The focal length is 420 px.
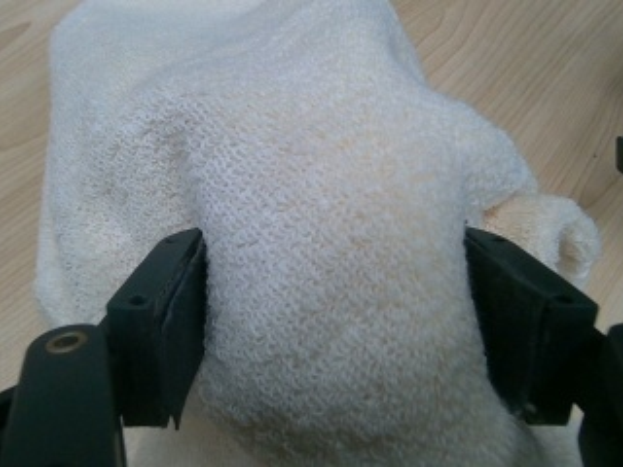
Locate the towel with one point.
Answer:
[322, 195]

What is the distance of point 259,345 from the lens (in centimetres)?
8.1

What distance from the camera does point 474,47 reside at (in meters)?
0.258

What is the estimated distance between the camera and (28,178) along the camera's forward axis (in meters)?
0.183

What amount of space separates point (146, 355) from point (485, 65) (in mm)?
257

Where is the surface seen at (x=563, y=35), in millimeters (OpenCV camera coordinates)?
(158, -124, 274)

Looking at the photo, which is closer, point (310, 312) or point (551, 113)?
point (310, 312)

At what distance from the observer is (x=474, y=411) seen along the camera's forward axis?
0.081 metres

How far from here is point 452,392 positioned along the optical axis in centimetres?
8.0

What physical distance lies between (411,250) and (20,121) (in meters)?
0.200

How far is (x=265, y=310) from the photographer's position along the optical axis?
3.20 inches

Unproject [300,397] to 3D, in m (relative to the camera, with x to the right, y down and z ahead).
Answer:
(-0.002, 0.031, 0.079)

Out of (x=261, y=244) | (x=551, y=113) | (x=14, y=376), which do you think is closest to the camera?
(x=261, y=244)

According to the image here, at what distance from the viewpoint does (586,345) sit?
0.234ft

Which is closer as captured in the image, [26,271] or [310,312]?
[310,312]

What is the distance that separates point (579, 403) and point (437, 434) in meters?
0.024

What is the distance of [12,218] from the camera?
6.94 inches
